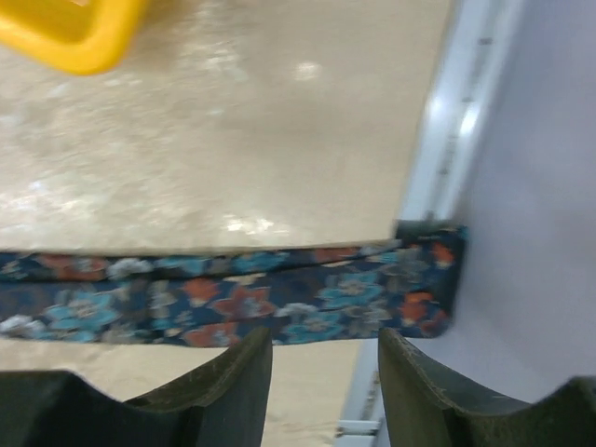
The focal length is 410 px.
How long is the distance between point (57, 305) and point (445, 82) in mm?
267

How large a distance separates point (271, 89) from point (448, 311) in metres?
0.196

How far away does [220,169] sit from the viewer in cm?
24.1

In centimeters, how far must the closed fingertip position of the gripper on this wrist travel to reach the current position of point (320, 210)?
11.9

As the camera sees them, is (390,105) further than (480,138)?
No

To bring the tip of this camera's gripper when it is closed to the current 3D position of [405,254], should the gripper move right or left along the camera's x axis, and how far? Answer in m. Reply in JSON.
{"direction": "right", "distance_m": 0.062}

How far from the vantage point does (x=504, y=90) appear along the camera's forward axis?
24.9 centimetres

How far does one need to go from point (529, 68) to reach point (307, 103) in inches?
5.43

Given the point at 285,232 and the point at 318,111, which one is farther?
the point at 285,232

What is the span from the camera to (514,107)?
0.804ft

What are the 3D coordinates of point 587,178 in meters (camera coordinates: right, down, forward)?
(0.143, -0.022, 0.187)

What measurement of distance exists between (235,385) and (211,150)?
0.175 meters

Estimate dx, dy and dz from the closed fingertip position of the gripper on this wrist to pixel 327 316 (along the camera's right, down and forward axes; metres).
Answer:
(0.010, 0.025, 0.128)

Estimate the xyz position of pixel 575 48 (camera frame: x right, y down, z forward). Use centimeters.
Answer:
(15.0, -9.4, 20.5)

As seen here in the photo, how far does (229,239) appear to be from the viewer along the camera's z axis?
0.847 ft

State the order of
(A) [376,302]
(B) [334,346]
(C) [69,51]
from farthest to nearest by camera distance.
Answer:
(B) [334,346]
(A) [376,302]
(C) [69,51]

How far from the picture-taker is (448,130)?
247 mm

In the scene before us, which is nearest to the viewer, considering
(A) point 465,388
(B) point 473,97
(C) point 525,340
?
(A) point 465,388

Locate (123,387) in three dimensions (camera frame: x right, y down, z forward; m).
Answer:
(-0.124, 0.117, 0.295)

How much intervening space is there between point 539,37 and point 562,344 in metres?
0.176

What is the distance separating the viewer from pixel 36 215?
244mm

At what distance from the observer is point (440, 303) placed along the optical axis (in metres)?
0.283

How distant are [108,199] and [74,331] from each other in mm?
87

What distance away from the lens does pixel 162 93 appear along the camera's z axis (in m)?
0.224

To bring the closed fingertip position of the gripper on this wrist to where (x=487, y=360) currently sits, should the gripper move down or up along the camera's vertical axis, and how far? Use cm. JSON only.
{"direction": "down", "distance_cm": 4.8}

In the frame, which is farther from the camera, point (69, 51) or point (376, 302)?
point (376, 302)

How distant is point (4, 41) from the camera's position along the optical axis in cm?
15.6
